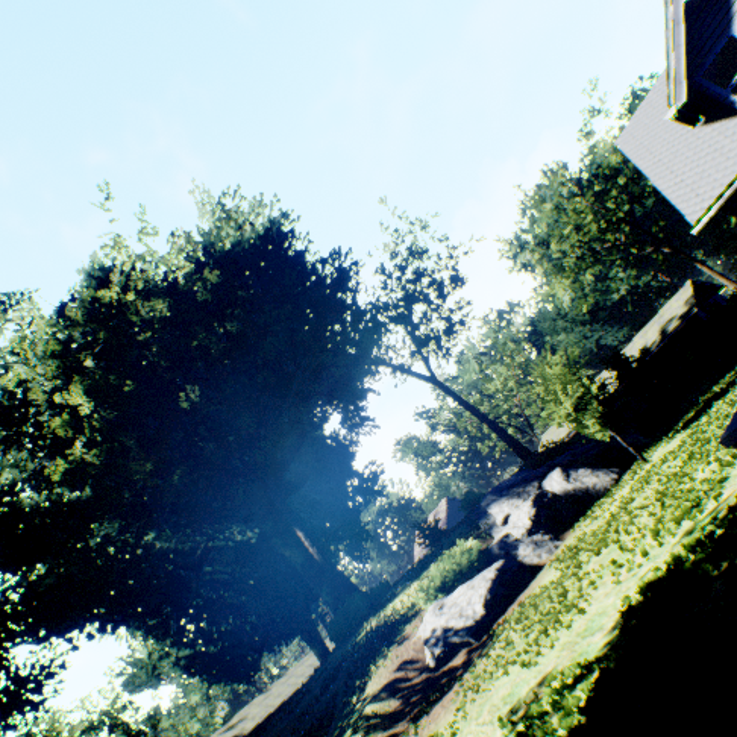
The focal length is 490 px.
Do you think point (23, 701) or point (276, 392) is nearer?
point (23, 701)

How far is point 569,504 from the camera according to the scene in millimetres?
17308

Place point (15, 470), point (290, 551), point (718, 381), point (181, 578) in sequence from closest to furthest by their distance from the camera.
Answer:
point (718, 381) → point (15, 470) → point (181, 578) → point (290, 551)

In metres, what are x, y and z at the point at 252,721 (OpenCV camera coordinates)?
(-10.67, 32.40, 41.83)

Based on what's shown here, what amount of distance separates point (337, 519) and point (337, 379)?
76.7 ft

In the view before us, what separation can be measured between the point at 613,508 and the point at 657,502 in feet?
14.3

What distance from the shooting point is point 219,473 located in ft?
90.3

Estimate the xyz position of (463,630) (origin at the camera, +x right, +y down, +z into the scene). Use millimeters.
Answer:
(2507, 6919, 12293)

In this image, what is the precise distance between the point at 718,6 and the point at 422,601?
16.6m

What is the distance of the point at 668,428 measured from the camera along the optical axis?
20146mm

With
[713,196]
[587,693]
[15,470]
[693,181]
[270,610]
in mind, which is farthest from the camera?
[270,610]

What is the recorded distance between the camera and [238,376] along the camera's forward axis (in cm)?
3012

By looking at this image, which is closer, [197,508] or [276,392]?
[197,508]

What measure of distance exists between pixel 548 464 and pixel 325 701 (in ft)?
43.5

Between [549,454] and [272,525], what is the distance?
18.7 m

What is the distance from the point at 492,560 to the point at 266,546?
86.0 ft

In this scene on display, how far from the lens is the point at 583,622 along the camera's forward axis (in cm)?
652

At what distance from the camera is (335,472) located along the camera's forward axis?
136ft

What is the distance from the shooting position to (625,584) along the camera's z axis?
256 inches

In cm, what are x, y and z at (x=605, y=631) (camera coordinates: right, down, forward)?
(282, 312, 553)

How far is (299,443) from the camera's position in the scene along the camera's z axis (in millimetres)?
34018

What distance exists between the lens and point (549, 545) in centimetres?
1557
